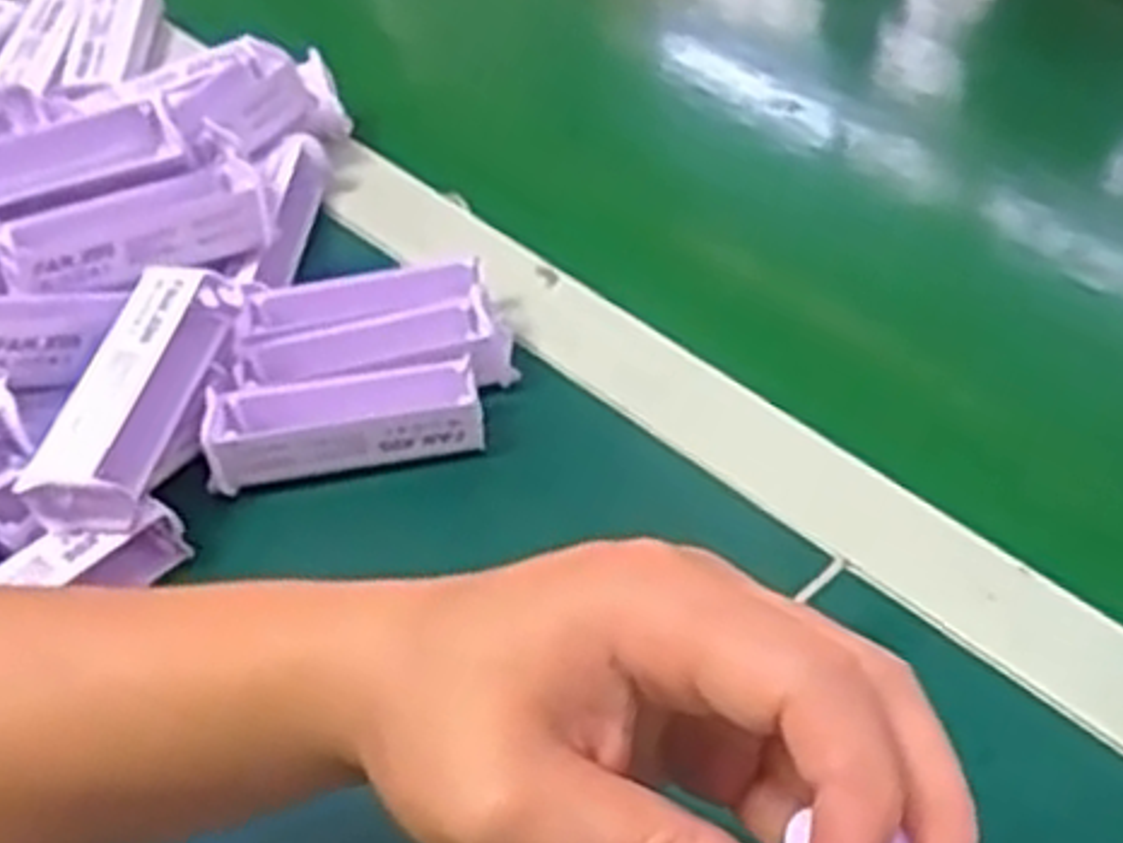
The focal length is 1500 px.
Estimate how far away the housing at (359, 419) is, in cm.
57.3
